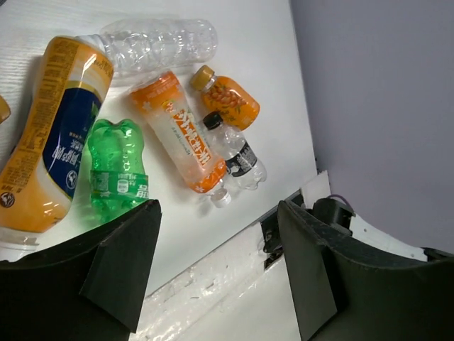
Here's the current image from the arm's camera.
Is the gold cap at <199, 81> further left than the gripper is?
A) Yes B) No
Answer:
A
The gripper tips — how far from the orange bottle at <223, 95>?
A) 17 centimeters B) 33 centimeters
Answer:
B
How far is the gold cap at <199, 81> from where the picture was taken?
A) 25 centimeters B) 44 centimeters
Answer:
B
